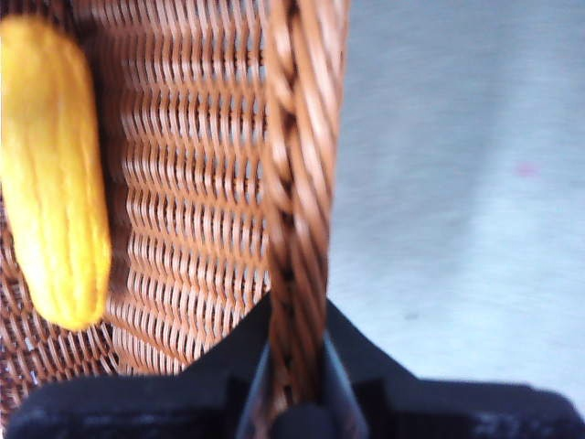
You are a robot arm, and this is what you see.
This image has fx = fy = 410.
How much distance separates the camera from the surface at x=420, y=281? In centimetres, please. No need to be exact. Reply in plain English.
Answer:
From the lens, the surface at x=420, y=281 is about 32 centimetres away.
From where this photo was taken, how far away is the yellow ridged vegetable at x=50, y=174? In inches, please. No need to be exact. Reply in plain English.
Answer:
The estimated depth of the yellow ridged vegetable at x=50, y=174 from the camera is 7 inches.
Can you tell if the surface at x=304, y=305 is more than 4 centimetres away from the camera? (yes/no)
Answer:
Yes.
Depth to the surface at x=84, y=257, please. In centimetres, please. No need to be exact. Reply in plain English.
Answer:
The surface at x=84, y=257 has a depth from the camera of 19 centimetres.
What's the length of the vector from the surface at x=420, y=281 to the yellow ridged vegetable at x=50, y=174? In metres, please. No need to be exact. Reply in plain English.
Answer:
Between the surface at x=420, y=281 and the yellow ridged vegetable at x=50, y=174, the distance is 0.25 metres.
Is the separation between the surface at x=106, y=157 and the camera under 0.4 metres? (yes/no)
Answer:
Yes.
